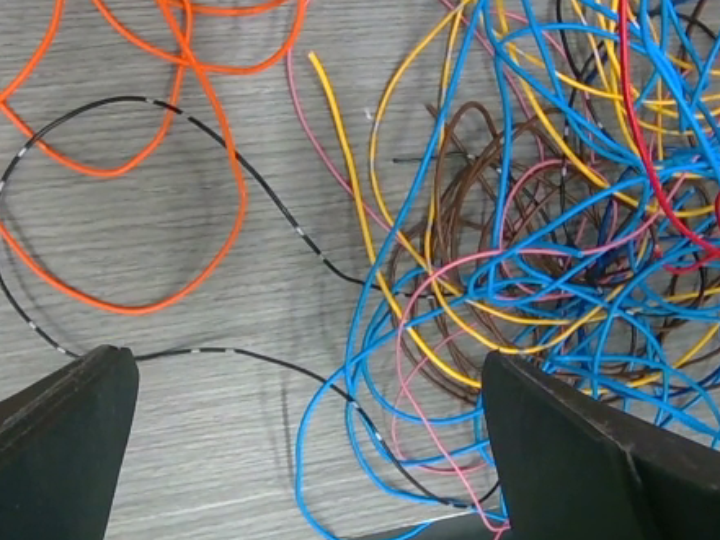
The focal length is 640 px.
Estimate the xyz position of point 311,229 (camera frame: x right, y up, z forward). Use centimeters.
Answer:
(-1.8, 1.4, 22.8)

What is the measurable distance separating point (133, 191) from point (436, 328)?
0.405 ft

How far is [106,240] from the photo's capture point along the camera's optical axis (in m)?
0.210

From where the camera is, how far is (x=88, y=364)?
0.408ft

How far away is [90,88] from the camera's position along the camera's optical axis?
0.644 ft

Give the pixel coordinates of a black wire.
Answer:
(124,98)

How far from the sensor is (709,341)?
0.954 feet

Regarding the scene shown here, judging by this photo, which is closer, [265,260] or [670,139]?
[265,260]

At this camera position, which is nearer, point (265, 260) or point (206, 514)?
point (265, 260)

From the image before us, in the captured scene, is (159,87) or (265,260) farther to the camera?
(265,260)

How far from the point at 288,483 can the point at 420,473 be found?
5.6 cm

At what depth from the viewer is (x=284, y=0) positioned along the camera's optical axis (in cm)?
19.5

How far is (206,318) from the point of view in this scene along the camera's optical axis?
0.226 metres

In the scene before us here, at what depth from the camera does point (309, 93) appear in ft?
0.706

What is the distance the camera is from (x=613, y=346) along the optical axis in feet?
0.901

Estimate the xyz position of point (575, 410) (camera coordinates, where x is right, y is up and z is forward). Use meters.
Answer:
(0.034, -0.023, 0.104)

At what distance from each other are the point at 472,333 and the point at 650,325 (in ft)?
0.303

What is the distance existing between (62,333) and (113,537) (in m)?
0.086
